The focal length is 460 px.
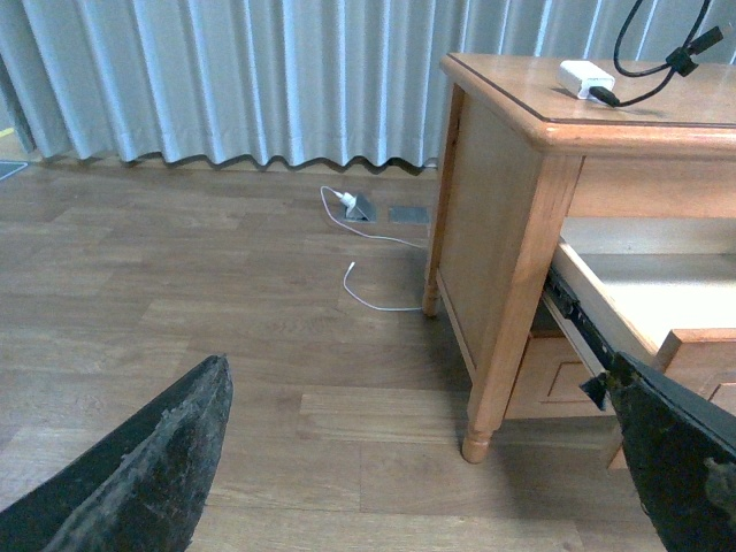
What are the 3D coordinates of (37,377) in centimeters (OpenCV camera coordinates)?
(-59.2, 17.0, 81.4)

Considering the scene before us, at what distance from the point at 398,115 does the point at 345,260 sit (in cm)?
69.1

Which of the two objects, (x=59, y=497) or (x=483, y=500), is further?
(x=483, y=500)

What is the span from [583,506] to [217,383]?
27.76 inches

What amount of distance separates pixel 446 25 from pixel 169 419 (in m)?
1.587

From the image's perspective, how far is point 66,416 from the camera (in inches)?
29.33

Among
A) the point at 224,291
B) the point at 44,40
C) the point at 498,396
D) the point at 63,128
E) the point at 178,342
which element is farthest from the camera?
the point at 63,128

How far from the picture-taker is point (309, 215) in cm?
138.3

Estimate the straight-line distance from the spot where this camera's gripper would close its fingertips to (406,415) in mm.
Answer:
699

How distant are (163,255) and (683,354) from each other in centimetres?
113.2

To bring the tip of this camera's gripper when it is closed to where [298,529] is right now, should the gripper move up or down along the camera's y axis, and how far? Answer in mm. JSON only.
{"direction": "down", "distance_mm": 305}

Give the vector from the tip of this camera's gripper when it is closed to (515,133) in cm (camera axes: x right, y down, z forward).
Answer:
(12.8, -15.9, 32.2)

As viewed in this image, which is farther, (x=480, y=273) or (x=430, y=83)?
(x=430, y=83)

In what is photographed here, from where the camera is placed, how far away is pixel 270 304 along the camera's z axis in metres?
1.012

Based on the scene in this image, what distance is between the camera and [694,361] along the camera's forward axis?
1.019ft

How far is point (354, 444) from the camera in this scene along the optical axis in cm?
71.8

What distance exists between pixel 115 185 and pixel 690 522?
1.729 m

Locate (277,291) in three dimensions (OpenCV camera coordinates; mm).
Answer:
(-206, 20, 1054)

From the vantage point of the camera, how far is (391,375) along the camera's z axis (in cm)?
84.8

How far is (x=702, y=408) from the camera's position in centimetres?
8.0

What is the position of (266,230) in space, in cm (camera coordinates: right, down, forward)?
(-28.6, -14.7, 129.5)

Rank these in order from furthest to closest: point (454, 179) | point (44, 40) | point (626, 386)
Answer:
point (44, 40) > point (454, 179) > point (626, 386)

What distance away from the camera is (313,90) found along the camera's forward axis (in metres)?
1.540

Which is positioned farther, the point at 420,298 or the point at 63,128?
the point at 63,128

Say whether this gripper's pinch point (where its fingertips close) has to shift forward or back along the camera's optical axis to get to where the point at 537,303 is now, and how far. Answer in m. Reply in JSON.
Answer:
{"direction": "forward", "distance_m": 0.400}

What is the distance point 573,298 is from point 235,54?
1.411 m

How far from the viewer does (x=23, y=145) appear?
1.631 m
